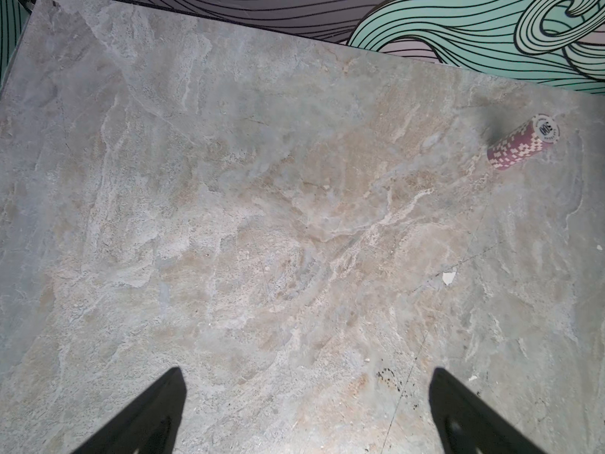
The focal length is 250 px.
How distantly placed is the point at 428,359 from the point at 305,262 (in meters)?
0.180

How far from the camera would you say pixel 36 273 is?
0.268 m

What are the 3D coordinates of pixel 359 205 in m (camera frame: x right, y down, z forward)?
(0.074, -0.025, 0.329)

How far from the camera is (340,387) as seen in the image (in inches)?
10.89

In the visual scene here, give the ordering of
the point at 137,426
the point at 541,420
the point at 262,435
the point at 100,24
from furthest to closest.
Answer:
the point at 100,24
the point at 541,420
the point at 262,435
the point at 137,426

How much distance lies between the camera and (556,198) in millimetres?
369

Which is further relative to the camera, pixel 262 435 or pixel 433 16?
pixel 433 16

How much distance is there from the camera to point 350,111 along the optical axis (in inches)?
14.12

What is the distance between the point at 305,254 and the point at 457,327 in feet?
0.676

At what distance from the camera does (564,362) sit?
1.030 ft

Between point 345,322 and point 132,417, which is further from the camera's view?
point 345,322

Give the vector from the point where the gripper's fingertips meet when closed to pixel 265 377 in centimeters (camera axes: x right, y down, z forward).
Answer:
(-4.0, 9.8, 17.8)

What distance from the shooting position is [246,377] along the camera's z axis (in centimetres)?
26.9

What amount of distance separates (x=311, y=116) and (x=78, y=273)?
32.1 cm

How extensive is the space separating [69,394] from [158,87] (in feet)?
1.090

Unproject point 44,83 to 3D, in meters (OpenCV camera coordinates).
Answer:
(-0.310, -0.162, 0.315)

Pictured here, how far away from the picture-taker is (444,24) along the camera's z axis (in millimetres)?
370

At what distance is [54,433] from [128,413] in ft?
0.936

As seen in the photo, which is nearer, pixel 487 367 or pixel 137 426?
pixel 137 426

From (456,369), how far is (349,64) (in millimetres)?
404

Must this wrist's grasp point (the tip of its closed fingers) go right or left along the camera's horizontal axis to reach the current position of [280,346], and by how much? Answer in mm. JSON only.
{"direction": "left", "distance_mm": 25}

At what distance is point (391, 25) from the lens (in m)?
0.376

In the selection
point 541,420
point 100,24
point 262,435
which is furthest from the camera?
point 100,24

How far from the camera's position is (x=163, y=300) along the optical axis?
0.907 ft

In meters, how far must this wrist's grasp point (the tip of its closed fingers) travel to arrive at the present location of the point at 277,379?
0.207

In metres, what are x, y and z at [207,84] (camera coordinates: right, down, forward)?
(-0.125, -0.174, 0.341)

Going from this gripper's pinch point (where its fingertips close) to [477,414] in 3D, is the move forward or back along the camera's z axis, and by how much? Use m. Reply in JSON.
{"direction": "back", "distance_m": 0.025}
